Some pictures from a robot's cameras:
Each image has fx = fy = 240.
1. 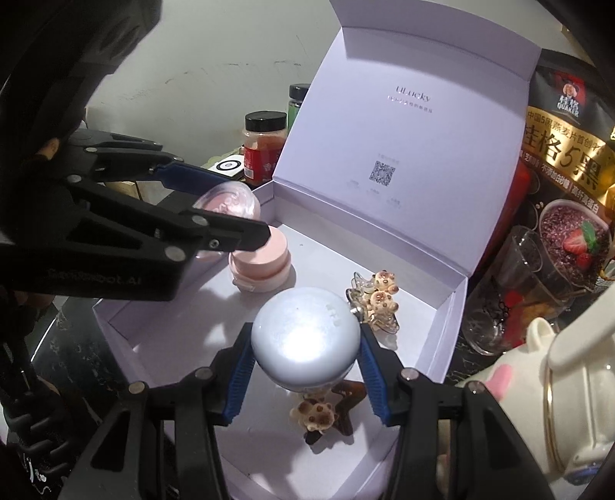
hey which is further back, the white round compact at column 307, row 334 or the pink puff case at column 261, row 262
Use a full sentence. Comparing how far the white round compact at column 307, row 334 and the pink puff case at column 261, row 262 are from the camera, the farther is the pink puff case.
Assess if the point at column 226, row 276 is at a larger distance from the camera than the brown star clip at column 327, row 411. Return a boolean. true
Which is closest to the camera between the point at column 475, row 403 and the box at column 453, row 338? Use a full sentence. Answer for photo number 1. When the point at column 475, row 403 and the box at column 453, row 338 are compared by distance to the camera, the closer is the point at column 475, row 403.
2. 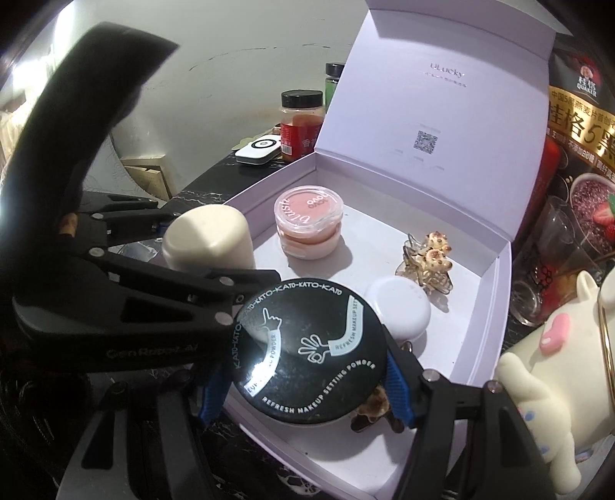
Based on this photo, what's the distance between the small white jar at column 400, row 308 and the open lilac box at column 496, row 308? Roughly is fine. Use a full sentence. Measured point to point, the small white jar at column 400, row 308 and the open lilac box at column 496, row 308 are 8 centimeters apart.
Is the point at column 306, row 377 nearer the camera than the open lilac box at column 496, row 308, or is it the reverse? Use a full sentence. Between the point at column 306, row 377 and the open lilac box at column 496, row 308, the one more in the foreground is the point at column 306, row 377.
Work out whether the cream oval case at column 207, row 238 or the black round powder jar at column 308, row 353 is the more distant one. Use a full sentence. Looking at the cream oval case at column 207, row 238 and the black round powder jar at column 308, row 353, the one further back is the cream oval case.
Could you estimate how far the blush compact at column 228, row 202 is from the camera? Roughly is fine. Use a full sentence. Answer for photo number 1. The blush compact at column 228, row 202 appears at a camera distance of 14 centimeters.
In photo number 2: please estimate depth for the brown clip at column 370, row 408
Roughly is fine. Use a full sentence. The estimated depth of the brown clip at column 370, row 408 from the camera is 10 centimeters.
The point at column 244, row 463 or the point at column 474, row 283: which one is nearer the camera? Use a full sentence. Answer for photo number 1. Weighing the point at column 244, row 463 against the point at column 474, row 283 for camera distance, the nearer is the point at column 244, row 463.
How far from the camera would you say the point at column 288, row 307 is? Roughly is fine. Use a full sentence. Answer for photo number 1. The distance between the lens and the point at column 288, row 307 is 10 centimeters.
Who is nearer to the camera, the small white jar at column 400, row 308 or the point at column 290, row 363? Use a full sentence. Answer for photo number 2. Between the small white jar at column 400, row 308 and the point at column 290, row 363, the one that comes first in depth is the point at column 290, row 363.
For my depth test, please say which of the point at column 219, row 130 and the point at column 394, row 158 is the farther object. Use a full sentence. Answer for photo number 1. Of the point at column 219, row 130 and the point at column 394, row 158, the more remote from the camera is the point at column 219, row 130.
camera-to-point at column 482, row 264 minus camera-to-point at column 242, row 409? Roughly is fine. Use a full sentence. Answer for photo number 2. Behind the point at column 242, row 409, at a greater camera distance, sits the point at column 482, row 264, by 5 centimeters.
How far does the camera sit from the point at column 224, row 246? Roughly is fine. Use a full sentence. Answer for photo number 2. Looking through the camera, the point at column 224, row 246 is about 12 centimeters away.
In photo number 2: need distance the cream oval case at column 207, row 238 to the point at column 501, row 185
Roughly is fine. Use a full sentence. The direct distance between the cream oval case at column 207, row 238 and the point at column 501, row 185 works out to 23 centimeters.
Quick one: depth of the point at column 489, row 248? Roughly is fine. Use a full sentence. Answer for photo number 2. The range from the camera to the point at column 489, row 248 is 17 centimeters.
